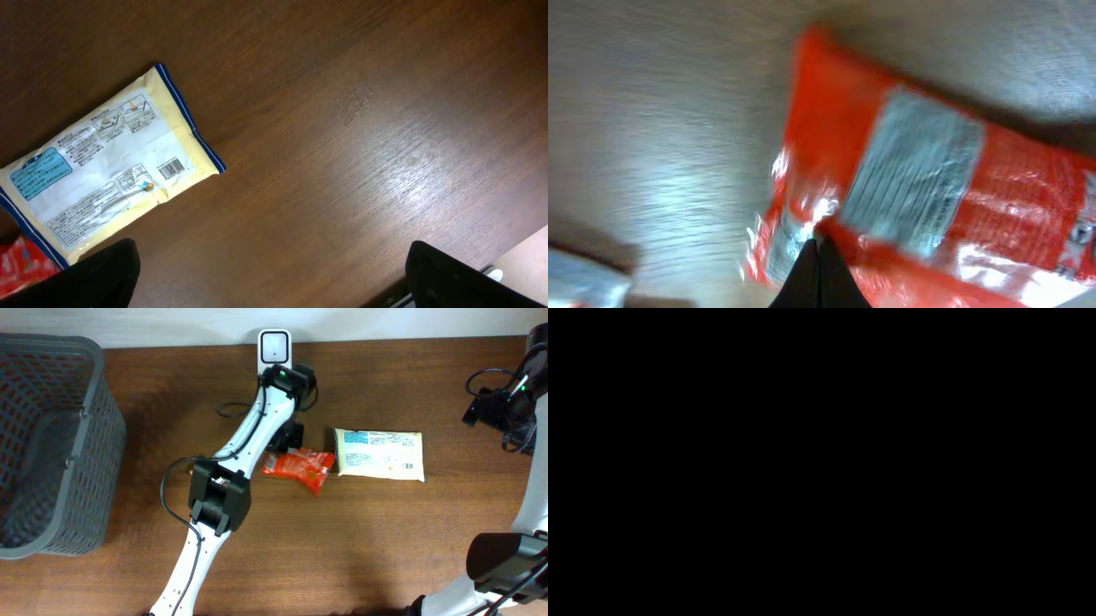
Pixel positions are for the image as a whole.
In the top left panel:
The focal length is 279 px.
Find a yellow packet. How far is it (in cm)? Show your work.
Location: (104, 172)
Edges: (18, 222), (192, 116)
Apparent size = √((192 - 18)² + (222 - 116)²) = 204 px
Real size ≈ 22.6 cm
Depth = focal length · real size / apparent size = 279 · 22.6 / 204 = 30.9 cm
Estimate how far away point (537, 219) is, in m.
0.395
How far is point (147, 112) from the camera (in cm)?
29.5
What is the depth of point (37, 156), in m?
0.292
